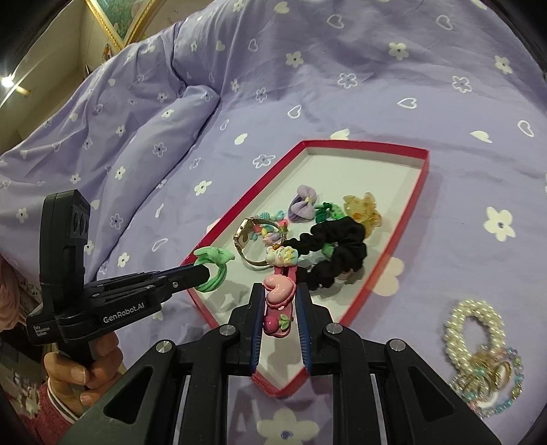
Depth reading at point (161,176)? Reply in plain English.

It's about 55.4 centimetres away.

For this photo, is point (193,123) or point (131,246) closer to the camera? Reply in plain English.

Closer: point (131,246)

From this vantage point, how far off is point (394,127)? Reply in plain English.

Around 26.1 centimetres.

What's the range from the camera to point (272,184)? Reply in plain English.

About 31.9 centimetres from the camera.

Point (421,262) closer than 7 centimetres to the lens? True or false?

false

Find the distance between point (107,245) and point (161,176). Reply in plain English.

Straight line: 26.5 centimetres.

